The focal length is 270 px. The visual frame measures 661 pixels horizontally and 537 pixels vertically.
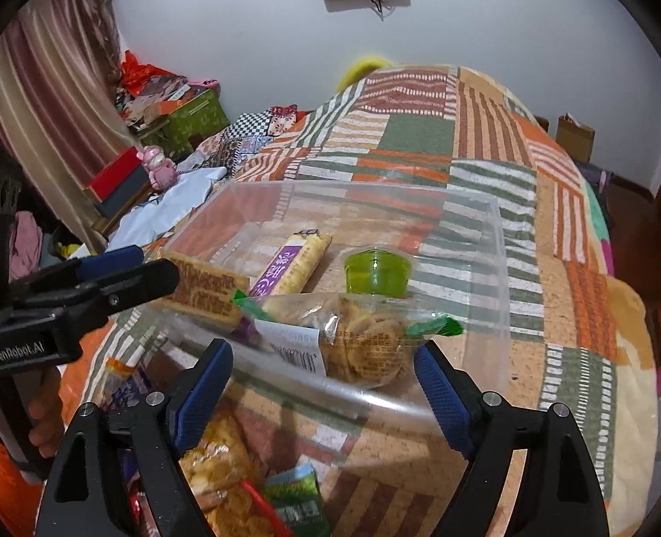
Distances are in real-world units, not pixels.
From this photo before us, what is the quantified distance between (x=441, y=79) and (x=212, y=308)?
22.20 inches

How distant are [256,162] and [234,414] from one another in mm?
412

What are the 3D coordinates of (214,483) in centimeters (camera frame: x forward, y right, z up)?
(9.8, -6.1, -11.5)

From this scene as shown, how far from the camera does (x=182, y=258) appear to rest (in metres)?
0.157

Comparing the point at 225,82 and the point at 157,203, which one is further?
the point at 225,82

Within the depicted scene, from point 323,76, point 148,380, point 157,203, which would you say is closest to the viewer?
point 148,380

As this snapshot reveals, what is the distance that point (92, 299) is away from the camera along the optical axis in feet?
0.257

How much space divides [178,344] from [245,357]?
148 mm

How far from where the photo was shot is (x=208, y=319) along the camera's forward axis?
164mm

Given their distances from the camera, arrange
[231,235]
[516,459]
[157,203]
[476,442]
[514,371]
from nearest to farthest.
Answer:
1. [476,442]
2. [516,459]
3. [514,371]
4. [231,235]
5. [157,203]

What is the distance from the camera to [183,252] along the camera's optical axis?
222 mm

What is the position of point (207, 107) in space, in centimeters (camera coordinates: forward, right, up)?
(134.3, -76.2, 102.1)

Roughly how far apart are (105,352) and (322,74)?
156.0 cm

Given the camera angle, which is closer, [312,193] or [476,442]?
[476,442]

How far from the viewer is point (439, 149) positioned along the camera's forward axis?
13.08 inches

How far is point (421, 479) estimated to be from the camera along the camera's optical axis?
11.8cm

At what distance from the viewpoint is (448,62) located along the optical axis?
0.959 metres

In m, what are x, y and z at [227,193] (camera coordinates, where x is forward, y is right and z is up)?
(0.260, -0.107, 0.079)

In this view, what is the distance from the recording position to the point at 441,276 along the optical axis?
0.220 meters

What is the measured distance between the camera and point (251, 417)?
0.163 m

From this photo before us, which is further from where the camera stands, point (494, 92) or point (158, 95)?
point (158, 95)

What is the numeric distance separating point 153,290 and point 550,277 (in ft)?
0.989

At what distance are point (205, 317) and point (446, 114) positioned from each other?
0.445 metres
